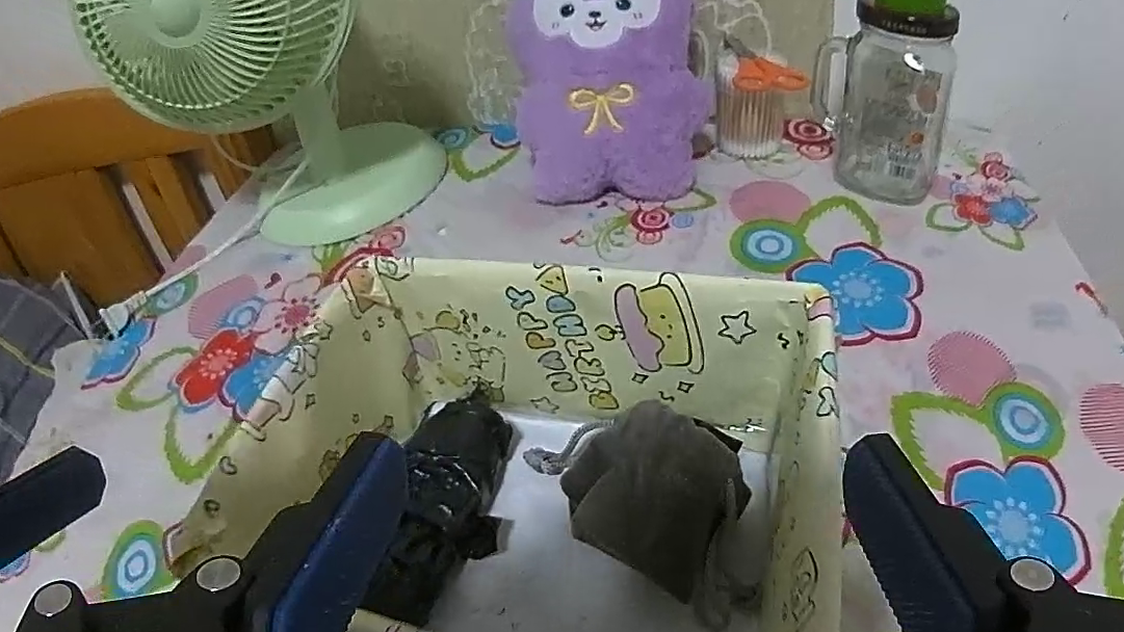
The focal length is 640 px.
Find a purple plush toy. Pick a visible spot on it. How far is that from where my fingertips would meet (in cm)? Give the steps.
Where the fingertips would meet: at (628, 446), depth ≈ 12.9 cm
Purple plush toy: at (603, 79), depth ≈ 41.7 cm
Forward = object depth - fingertip depth = 41.7 - 12.9 = 28.8 cm
Right of the fingertips ≈ -1.4 cm
Down from the fingertips ≈ -16.4 cm
Total distance = √(forward² + right² + down²) = √(28.8² + (-1.4)² + (-16.4)²) = 33.2 cm
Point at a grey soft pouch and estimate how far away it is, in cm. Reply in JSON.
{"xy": [660, 505], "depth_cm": 21.1}
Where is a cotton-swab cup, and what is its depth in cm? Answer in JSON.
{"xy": [754, 110], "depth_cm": 46.8}
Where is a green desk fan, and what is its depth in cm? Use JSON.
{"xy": [213, 27], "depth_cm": 30.3}
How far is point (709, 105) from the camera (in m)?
0.454
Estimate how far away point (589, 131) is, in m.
0.426
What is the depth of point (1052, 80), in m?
0.486
